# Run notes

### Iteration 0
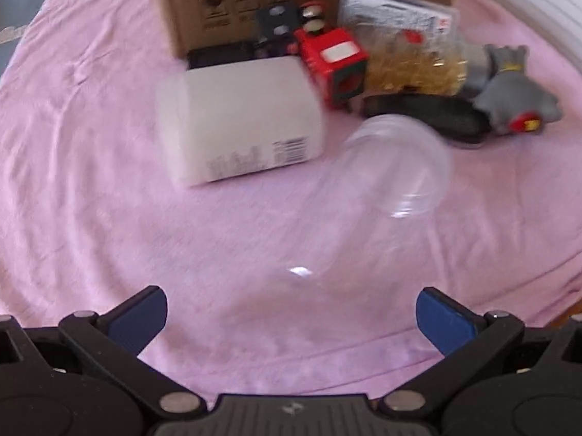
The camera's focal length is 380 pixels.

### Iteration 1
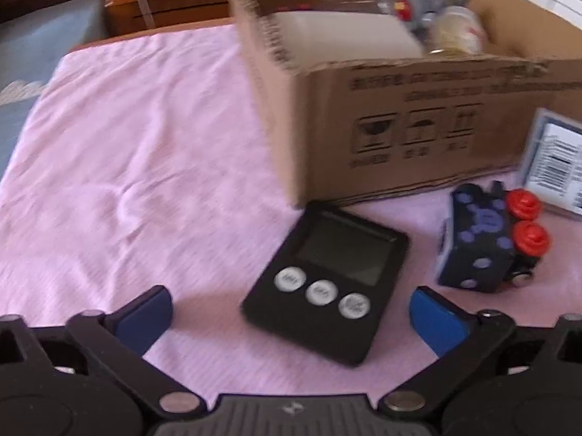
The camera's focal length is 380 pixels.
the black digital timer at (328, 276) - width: 2 inches
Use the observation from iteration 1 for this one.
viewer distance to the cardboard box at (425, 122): 6 inches
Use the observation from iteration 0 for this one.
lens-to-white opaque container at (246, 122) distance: 7 inches
